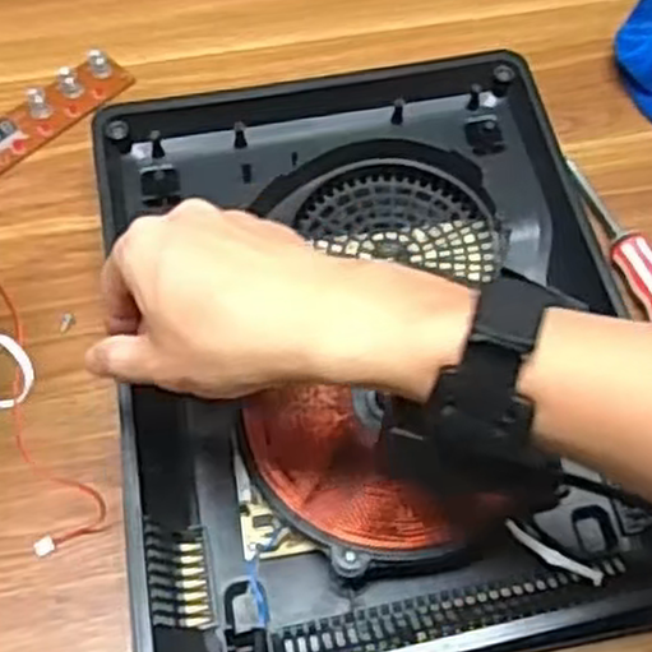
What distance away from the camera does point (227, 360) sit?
354 mm

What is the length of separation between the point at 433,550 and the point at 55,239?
29.9cm

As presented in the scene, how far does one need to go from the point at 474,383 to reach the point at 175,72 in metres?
0.427

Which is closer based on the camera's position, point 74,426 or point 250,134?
point 74,426

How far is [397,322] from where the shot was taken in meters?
0.331

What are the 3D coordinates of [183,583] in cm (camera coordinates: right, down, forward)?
(-7.2, 12.9, 50.8)

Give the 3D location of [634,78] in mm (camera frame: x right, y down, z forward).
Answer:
(215, -172, 657)

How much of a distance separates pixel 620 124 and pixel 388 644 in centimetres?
38.1

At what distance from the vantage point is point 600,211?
1.980 feet

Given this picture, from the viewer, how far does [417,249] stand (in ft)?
1.918

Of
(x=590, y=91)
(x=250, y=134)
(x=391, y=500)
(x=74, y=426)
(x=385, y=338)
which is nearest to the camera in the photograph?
(x=385, y=338)

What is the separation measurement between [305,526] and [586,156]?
1.082 feet

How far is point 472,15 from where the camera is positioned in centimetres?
69.9

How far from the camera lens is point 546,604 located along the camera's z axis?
0.501 meters

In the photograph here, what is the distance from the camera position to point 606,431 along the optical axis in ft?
1.045

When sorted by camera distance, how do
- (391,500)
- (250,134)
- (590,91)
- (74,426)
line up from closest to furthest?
(391,500) < (74,426) < (250,134) < (590,91)

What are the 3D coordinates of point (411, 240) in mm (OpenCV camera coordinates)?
(52, -52, 589)

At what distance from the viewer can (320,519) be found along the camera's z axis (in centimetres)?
46.9

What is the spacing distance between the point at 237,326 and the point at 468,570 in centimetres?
21.9

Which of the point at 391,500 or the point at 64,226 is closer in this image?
the point at 391,500

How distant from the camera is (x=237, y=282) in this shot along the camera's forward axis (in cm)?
35.4

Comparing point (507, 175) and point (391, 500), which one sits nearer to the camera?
point (391, 500)

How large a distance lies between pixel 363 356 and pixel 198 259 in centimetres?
7.8
